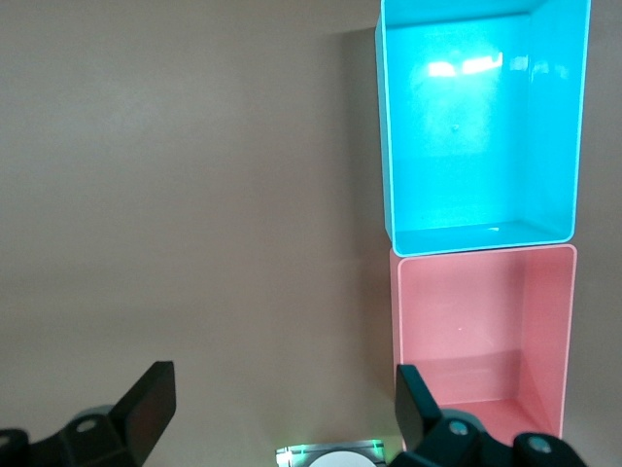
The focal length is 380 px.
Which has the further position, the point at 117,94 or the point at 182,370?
the point at 182,370

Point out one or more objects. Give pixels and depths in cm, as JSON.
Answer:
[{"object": "blue bin", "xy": [483, 127], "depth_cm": 55.7}]

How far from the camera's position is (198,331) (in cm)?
62.7

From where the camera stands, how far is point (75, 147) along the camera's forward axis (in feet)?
1.833

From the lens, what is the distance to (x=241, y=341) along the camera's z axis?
0.632 m

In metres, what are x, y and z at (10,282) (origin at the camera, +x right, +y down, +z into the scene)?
(-0.493, 0.077, 0.605)

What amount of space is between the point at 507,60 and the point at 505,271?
320mm

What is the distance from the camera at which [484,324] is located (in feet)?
2.061

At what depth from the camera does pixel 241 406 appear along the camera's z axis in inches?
26.01

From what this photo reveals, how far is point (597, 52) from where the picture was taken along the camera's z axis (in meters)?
0.531

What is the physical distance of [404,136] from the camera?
1.840 ft

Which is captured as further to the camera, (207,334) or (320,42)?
(207,334)

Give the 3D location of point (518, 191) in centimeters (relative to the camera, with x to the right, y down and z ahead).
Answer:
(31.6, -6.8, 57.6)

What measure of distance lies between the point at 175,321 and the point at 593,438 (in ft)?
2.530

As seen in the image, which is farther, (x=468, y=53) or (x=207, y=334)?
(x=207, y=334)

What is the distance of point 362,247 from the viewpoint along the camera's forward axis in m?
0.597

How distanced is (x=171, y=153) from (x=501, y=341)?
0.618 m

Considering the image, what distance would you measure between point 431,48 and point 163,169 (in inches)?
16.98
